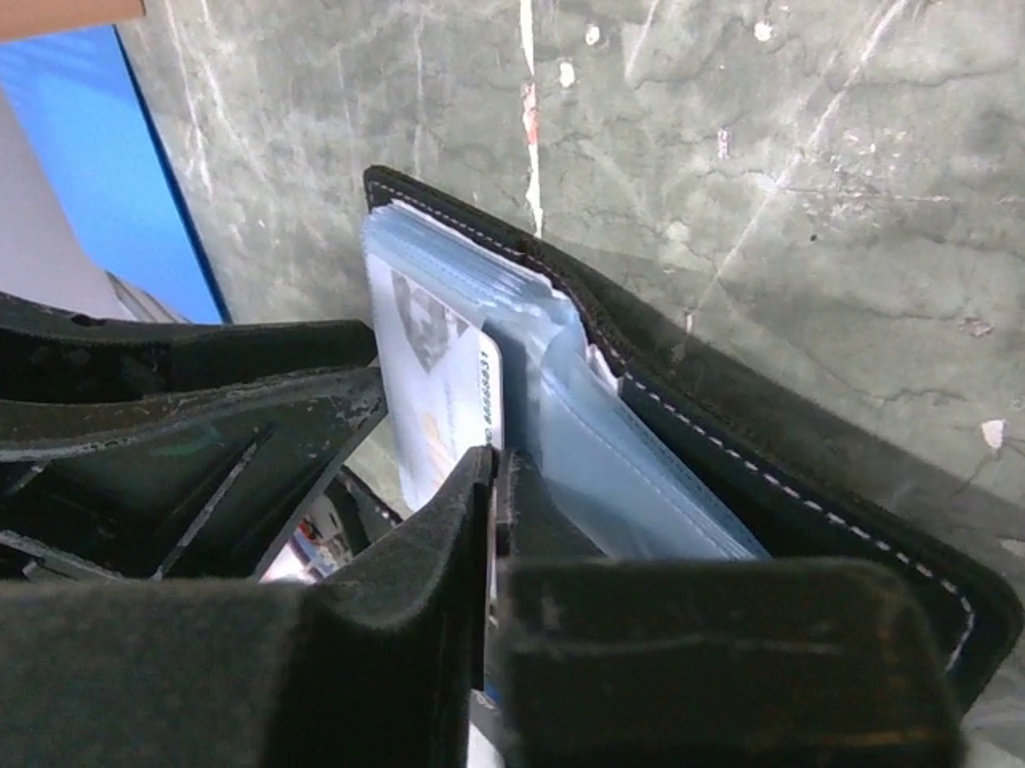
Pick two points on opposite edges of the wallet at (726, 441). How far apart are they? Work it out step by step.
Physical size ≈ 15.4 cm
Edges: (379, 167), (1003, 659)
Apparent size = √((1003 - 379)² + (659 - 167)²) = 795 px
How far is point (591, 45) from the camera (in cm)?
10.7
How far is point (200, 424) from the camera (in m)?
0.17
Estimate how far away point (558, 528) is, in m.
0.10
